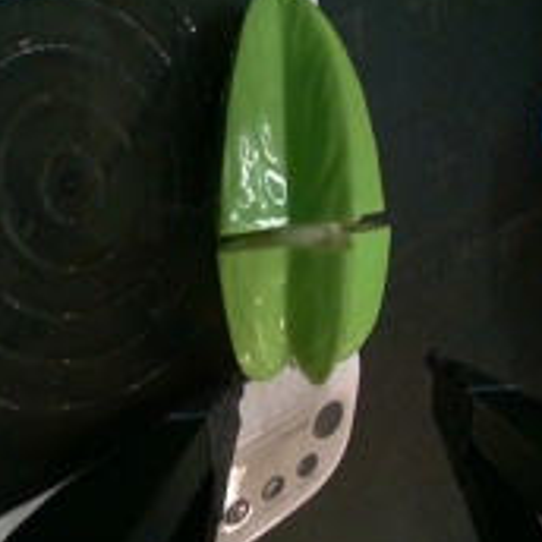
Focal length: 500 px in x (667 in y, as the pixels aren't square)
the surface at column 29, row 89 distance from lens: 5.2 inches
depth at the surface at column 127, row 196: 5.7 inches
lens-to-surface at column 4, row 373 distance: 5.4 inches
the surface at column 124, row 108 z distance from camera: 5.5 inches
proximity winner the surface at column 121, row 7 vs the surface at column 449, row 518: The surface at column 121, row 7
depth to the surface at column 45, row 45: 5.2 inches
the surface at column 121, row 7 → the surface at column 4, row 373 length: 3.1 inches
